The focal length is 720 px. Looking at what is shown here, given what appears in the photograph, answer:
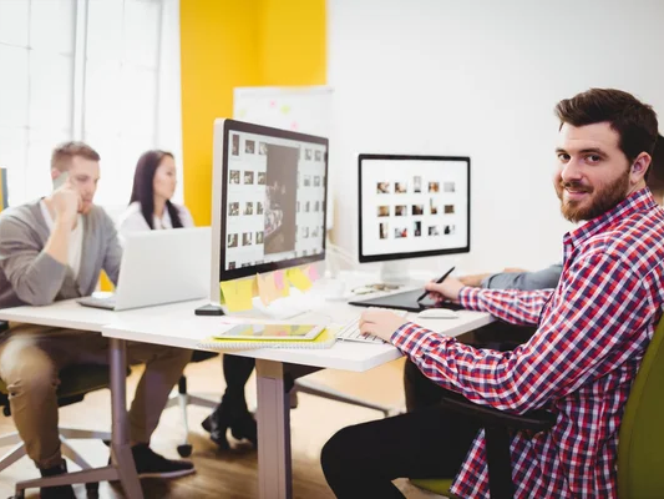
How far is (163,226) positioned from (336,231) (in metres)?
1.84

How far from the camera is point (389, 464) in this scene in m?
1.46

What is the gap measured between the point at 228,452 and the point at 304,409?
2.03 feet

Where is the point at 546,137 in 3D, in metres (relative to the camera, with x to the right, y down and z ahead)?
(1.29, -0.67, 4.33)

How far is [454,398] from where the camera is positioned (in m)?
1.37

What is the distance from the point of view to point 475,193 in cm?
462

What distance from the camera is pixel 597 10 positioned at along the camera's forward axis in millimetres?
4161

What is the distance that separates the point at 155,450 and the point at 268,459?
1510 mm

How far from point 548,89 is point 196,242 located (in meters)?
2.84

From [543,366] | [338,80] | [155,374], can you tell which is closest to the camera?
[543,366]

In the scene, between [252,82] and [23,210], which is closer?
[23,210]

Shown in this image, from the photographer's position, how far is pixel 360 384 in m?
3.92

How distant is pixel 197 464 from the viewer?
281 centimetres

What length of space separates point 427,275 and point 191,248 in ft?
3.55

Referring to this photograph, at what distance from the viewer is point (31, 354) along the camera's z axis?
2250mm

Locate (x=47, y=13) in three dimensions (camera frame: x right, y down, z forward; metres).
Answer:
(-1.64, -1.36, 4.17)

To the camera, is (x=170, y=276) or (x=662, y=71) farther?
(x=662, y=71)

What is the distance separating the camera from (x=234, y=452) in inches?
116

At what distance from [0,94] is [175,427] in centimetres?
209

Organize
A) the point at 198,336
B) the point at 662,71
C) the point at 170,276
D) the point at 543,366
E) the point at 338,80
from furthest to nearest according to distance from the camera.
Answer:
the point at 338,80 → the point at 662,71 → the point at 170,276 → the point at 198,336 → the point at 543,366

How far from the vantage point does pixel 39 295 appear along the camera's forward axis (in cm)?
229

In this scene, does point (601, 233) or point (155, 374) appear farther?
point (155, 374)

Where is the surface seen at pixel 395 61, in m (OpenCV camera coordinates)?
(0.43, -1.27, 4.87)
